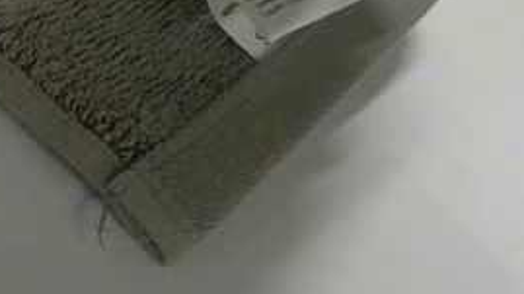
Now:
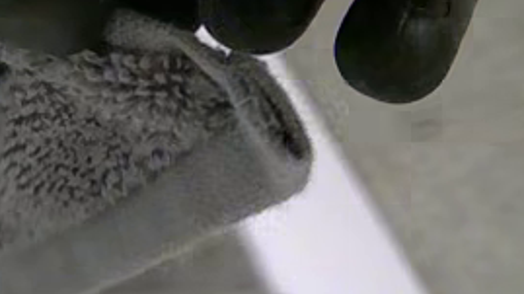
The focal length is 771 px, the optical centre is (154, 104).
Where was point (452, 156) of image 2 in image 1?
out of view
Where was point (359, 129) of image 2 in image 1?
out of view
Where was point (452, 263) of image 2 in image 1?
out of view
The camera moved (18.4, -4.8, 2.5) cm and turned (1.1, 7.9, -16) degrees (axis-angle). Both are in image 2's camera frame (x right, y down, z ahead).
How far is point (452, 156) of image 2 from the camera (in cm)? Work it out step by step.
Match in image 1: out of view, so can't triangulate
Estimated depth ~ 58.0 cm
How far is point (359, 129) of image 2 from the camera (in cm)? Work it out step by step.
Match in image 1: out of view, so can't triangulate
Estimated depth ~ 62.1 cm
